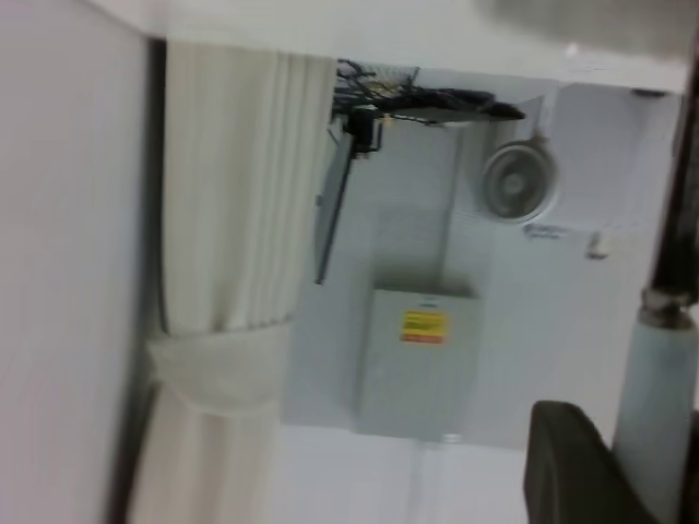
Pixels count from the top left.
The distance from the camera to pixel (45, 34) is 0.5 meters.
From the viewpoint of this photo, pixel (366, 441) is 3.1 meters away.
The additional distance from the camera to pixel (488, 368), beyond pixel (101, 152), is 2.5 meters.
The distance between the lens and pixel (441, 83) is 1.4 meters.
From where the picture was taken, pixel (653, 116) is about 2.8 meters away.
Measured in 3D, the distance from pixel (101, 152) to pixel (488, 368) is 2.7 meters.
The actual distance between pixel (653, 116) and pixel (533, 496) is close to 3.0 meters.
